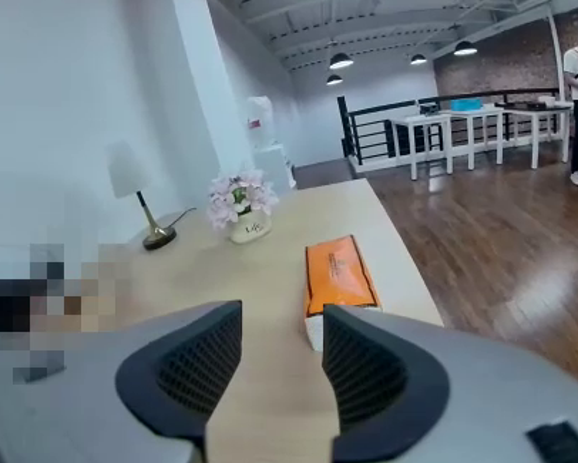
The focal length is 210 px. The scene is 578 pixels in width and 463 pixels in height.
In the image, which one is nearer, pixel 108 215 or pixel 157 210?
pixel 108 215

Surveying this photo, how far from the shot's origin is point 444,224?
5.197ft

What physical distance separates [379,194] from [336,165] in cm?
190.5

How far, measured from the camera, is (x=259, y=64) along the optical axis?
3.017m

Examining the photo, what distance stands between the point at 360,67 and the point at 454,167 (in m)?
3.557

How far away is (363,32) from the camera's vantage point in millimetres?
3189

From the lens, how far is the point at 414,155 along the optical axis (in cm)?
236.0

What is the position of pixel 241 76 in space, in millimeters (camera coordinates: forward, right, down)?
(2322, -629, -2009)

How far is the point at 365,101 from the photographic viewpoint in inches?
178.38

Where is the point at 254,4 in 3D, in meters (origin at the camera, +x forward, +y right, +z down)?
(2.051, -0.500, -3.214)

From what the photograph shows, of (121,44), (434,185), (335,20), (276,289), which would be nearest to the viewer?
(276,289)

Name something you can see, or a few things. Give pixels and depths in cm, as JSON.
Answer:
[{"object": "tissue box", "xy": [339, 269], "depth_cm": 28.8}]

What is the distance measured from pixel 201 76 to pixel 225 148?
47.6cm

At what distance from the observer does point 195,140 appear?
112.2cm

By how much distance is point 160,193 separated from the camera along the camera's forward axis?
1.033m

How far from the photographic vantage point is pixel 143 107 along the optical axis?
89.4 cm

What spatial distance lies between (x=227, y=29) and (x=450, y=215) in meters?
3.323

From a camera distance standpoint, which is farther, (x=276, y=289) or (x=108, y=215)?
(x=108, y=215)
